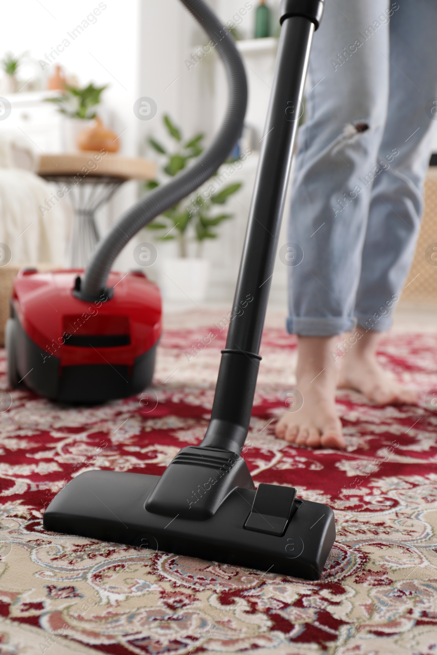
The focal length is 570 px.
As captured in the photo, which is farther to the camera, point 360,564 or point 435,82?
point 435,82

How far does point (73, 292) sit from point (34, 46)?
3623 mm

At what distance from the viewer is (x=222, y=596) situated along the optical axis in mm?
412

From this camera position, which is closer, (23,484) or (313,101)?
(23,484)

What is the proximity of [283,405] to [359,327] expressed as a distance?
235 millimetres

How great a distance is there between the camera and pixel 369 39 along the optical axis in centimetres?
82

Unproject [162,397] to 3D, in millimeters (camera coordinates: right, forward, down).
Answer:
(-106, 1072, 133)

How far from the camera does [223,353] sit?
1.85ft

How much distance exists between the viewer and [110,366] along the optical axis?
0.95 meters

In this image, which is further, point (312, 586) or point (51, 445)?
point (51, 445)

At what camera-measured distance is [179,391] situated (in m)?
1.13

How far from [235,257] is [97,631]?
3525 millimetres

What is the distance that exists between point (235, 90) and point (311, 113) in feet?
0.65

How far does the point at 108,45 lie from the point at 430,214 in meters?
2.21

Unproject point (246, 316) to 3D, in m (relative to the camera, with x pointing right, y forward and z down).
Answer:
(0.03, 0.56, -0.01)

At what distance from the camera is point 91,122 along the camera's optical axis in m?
3.01

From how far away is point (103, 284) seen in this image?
0.97 m

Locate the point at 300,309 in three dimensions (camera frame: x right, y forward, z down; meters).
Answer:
(0.13, 0.88, -0.03)

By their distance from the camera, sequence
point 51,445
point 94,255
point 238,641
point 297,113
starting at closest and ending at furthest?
point 238,641
point 297,113
point 51,445
point 94,255

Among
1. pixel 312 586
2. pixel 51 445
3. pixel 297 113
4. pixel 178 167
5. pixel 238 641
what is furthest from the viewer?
pixel 178 167

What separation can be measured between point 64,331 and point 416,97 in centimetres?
75

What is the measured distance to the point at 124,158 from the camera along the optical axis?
2.57 m

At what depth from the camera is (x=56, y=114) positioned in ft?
11.6
